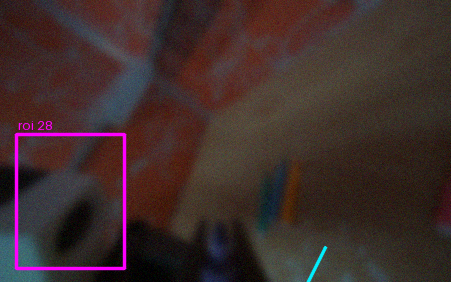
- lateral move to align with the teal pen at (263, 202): right by 9.5 centimeters
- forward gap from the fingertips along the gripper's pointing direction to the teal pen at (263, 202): 17.6 centimeters
